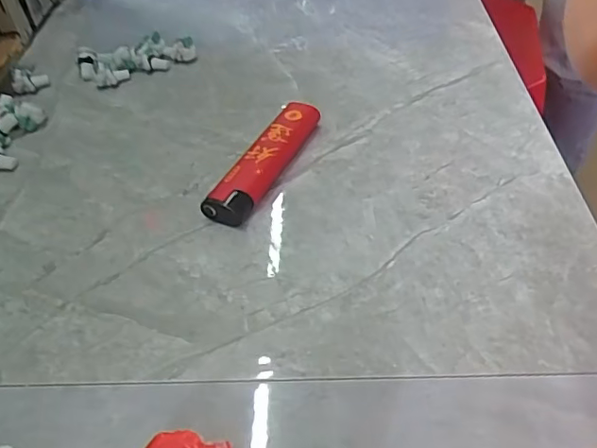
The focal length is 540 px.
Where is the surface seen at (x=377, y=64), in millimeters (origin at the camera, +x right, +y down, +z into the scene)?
(44, -90, 302)

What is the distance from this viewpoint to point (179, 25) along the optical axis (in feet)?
1.178

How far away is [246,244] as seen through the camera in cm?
21.2

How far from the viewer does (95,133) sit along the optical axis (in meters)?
0.273

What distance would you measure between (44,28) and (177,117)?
15.9 centimetres

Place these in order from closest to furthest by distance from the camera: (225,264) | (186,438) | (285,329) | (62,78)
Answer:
1. (186,438)
2. (285,329)
3. (225,264)
4. (62,78)

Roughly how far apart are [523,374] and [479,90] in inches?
6.32

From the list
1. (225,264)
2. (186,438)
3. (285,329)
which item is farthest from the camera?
(225,264)

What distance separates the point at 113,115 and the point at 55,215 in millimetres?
74

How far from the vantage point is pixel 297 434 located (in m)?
0.158

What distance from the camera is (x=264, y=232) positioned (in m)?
0.216

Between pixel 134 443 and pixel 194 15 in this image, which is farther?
pixel 194 15

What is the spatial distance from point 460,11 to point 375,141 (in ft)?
0.481

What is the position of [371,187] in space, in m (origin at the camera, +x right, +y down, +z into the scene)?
(0.031, -0.016, 0.230)

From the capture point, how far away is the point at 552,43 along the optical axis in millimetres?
918

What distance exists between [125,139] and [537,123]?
19.8 cm

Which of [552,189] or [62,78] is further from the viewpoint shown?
[62,78]

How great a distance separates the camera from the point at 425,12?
0.342m

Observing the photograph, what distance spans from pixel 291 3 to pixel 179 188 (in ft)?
0.623

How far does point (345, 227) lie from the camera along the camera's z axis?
0.214m

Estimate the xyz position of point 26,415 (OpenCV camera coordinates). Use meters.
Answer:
(-0.085, 0.060, 0.168)

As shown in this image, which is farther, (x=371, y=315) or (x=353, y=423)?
(x=371, y=315)

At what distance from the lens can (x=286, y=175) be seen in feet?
0.786
